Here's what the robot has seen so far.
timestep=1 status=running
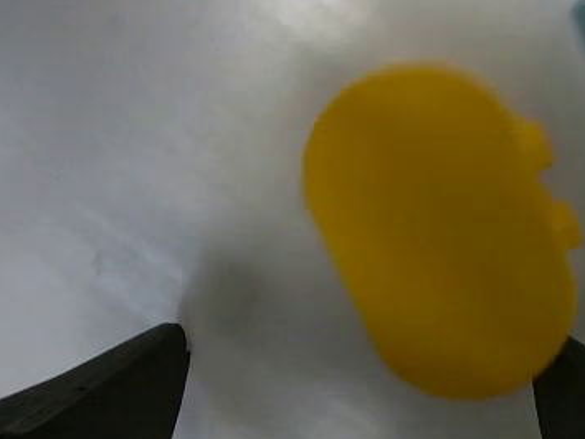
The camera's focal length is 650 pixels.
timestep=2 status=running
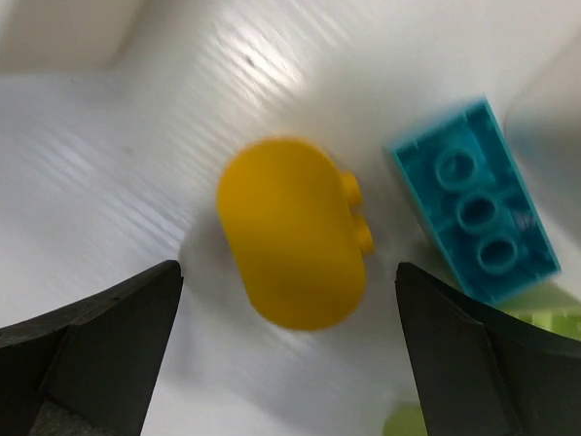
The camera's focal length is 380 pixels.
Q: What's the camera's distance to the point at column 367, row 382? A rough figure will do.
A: About 16 cm from the camera.
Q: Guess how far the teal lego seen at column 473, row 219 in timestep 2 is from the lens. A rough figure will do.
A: Roughly 12 cm.
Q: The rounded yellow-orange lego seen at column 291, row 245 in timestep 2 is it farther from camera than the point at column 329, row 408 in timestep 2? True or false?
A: False
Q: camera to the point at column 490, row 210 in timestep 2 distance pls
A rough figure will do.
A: The camera is 12 cm from the point at column 490, row 210 in timestep 2.
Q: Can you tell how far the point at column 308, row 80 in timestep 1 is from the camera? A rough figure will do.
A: Somewhere near 14 cm.
